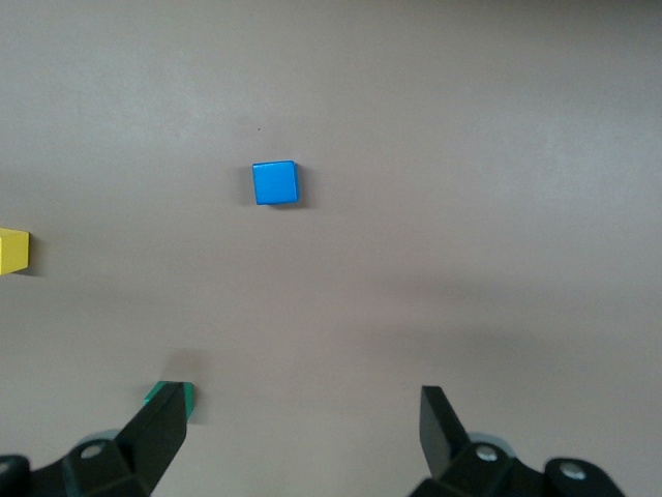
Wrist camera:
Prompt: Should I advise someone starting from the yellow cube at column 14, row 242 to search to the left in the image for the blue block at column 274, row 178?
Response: no

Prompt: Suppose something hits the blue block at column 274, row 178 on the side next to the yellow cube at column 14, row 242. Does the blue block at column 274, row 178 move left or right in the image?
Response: right

